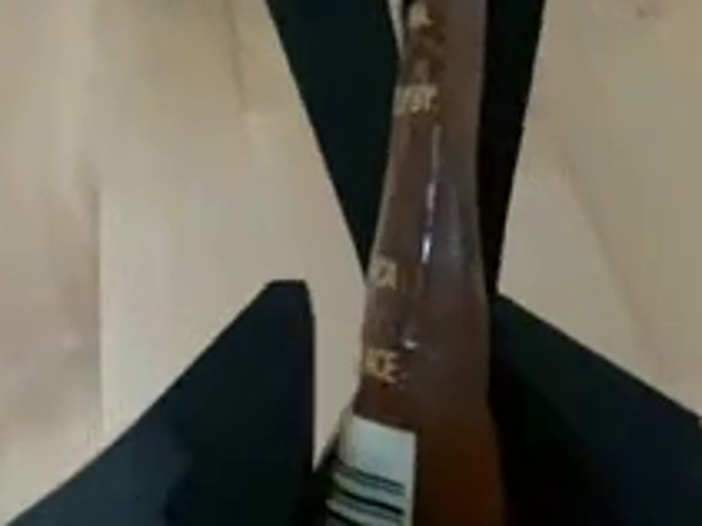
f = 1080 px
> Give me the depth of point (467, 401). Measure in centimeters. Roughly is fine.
The camera is 8 centimeters from point (467, 401).
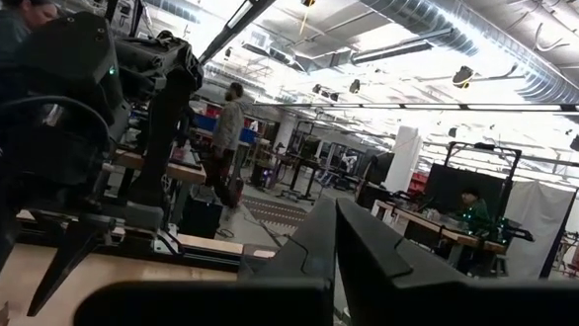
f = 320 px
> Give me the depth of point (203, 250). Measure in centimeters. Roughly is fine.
The camera is 80 centimeters from point (203, 250).
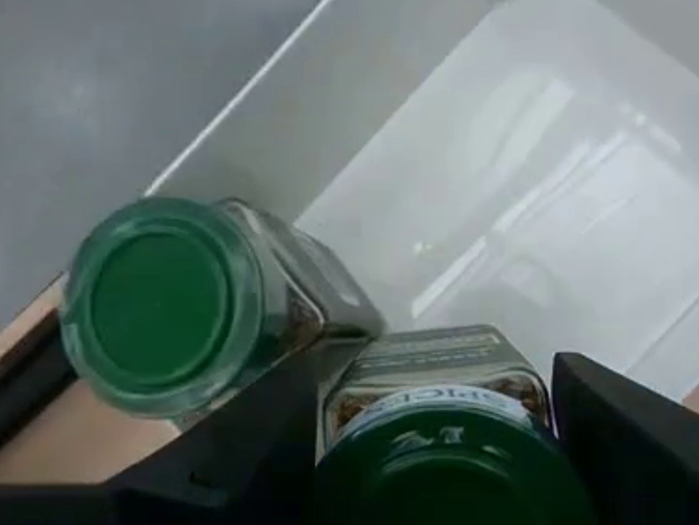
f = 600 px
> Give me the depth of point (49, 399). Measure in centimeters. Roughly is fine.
The camera is 24 centimeters from point (49, 399).
